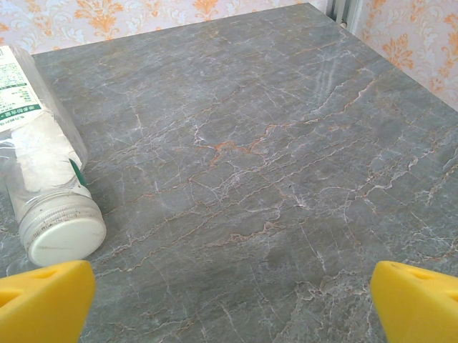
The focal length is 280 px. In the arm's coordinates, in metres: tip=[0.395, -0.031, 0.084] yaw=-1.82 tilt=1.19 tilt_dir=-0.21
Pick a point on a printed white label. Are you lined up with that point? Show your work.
Printed white label: at (19, 103)
Going straight down, the gripper lands at: (245, 325)
Gap right in the image ~ -0.142 m
Gap up in the image ~ 0.119 m
Image right, in the arm's axes = (cos(yaw), sin(yaw)) = (cos(-1.82), sin(-1.82)) = (-0.247, -0.969)
Image up, in the arm's axes = (-sin(yaw), cos(yaw)) = (0.969, -0.247)
Move = gap right * image right + gap up * image up = -0.142 * (-0.247, -0.969) + 0.119 * (0.969, -0.247) = (0.150, 0.108) m
Goal = tip + move = (0.395, -0.031) + (0.150, 0.108) = (0.545, 0.077) m
Distance to move = sqrt(0.150**2 + 0.108**2) = 0.185 m
Lined up (within 0.02 m)? 0.185 >= 0.02, so no
